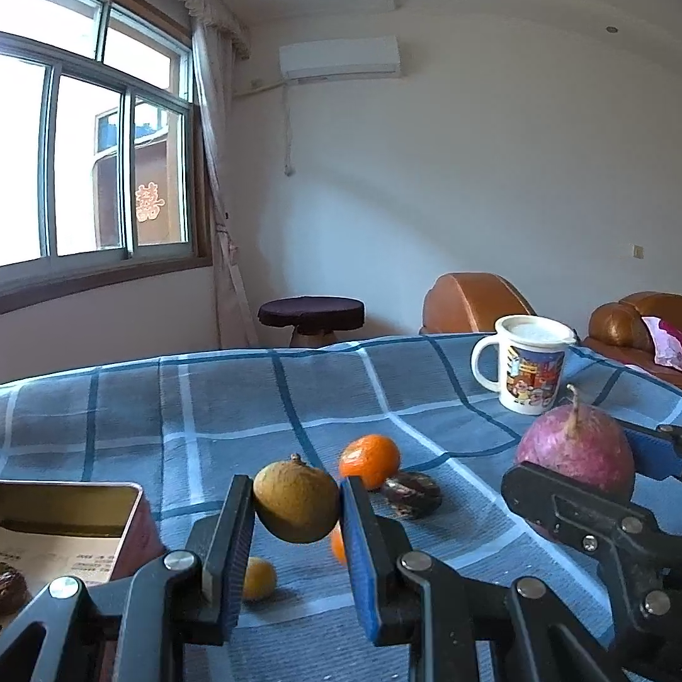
Smaller in real life: the round yellow-brown fruit at x=297, y=502 or the dark wrinkled fruit at x=412, y=495?
a: the dark wrinkled fruit
b: the round yellow-brown fruit
Answer:
b: the round yellow-brown fruit
Left or right: in which direction does the blue checked cloth at x=227, y=407 need to move to be horizontally centred, with the camera kept still?
a: right
b: left
Answer:
a: right
In the photo, does the orange mandarin at x=369, y=460 lie right or left of the blue checked cloth at x=227, y=407?
a: right
b: left
Answer:
a: right
If the robot picked up the round yellow-brown fruit at x=297, y=502, which horizontal direction would it need to carry it to reach the dark wrinkled fruit at x=412, y=495?
a: right
b: left
Answer:
a: right
Is the blue checked cloth at x=227, y=407 positioned nearer to the camera than the round yellow-brown fruit at x=297, y=502, or farther away from it? Pick closer or farther.
a: closer
b: farther
Answer:
b: farther
If someone dragged the orange mandarin at x=369, y=460 to the round yellow-brown fruit at x=297, y=502, would that drag bring the object closer to the camera or farther from it?
a: closer
b: farther
Answer:
a: closer
